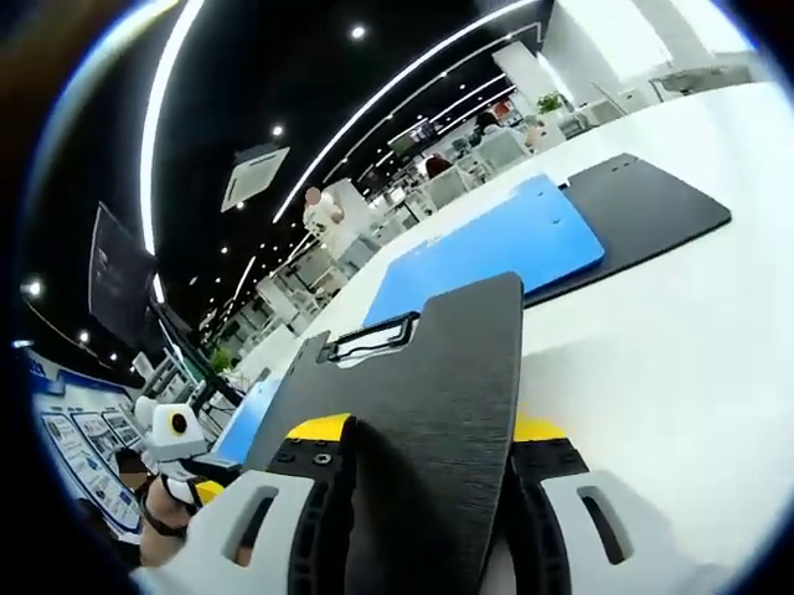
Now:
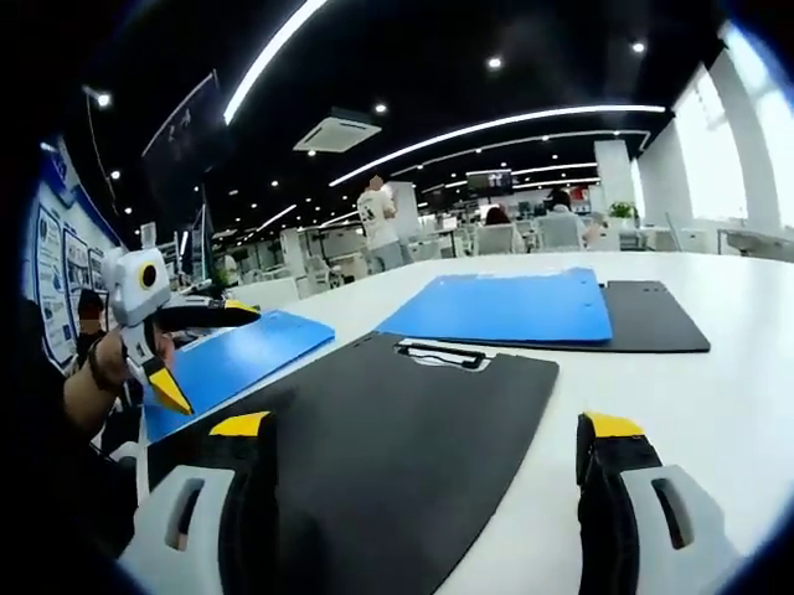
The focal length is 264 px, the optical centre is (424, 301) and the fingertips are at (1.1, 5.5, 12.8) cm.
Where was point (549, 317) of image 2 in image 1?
[526, 255]
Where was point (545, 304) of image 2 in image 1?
[509, 242]
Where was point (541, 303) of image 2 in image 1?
[504, 242]
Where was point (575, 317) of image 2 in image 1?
[552, 243]
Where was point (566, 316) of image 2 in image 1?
[542, 246]
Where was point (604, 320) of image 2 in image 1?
[586, 231]
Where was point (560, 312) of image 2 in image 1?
[533, 244]
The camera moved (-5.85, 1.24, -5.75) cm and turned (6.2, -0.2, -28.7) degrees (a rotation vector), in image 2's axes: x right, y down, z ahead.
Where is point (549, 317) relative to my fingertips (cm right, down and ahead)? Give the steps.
In image 1: (526, 255)
Lens distortion: too large to triangulate
Depth by eye ≈ 29.5 cm
Right of the camera ≈ 15.2 cm
Down from the camera ≈ 2.0 cm
Offset = (right, down, depth) - fingertips = (15.2, 2.0, 29.5) - (1.1, 5.5, 12.8) = (14.1, -3.5, 16.7) cm
Between the fingers? no
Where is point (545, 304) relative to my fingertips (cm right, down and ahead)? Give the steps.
In image 1: (509, 242)
Lens distortion: too large to triangulate
Depth by eye ≈ 33.1 cm
Right of the camera ≈ 16.3 cm
Down from the camera ≈ 0.4 cm
Offset = (right, down, depth) - fingertips = (16.3, 0.4, 33.1) - (1.1, 5.5, 12.8) = (15.2, -5.1, 20.3) cm
Between the fingers? no
